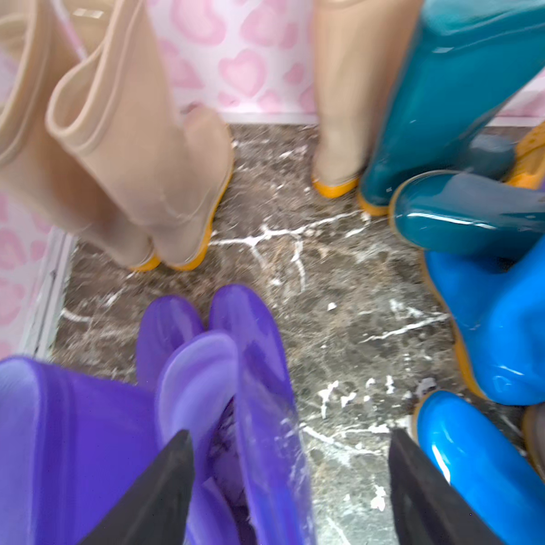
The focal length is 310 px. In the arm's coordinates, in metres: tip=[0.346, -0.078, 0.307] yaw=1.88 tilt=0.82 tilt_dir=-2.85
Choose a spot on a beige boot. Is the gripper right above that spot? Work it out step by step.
Beige boot: at (361, 29)
Spot straight below the gripper: (285, 403)
Offset right in the image ≈ 0.060 m
Offset up in the image ≈ 0.272 m
Image right, in the arm's axes = (cos(yaw), sin(yaw)) = (cos(1.88), sin(1.88)) = (-0.304, 0.953)
Image up, in the arm's axes = (-sin(yaw), cos(yaw)) = (-0.953, -0.304)
Move = offset right × image right + offset up × image up = 0.060 × (-0.304, 0.953) + 0.272 × (-0.953, -0.304) = (-0.277, -0.026) m
New position = tip + move = (0.346, -0.078) + (-0.277, -0.026) = (0.069, -0.104) m
Distance to move = √((-0.277)² + (-0.026)²) = 0.278 m
Lined up (within 0.02 m)? 0.278 ≥ 0.02, so no
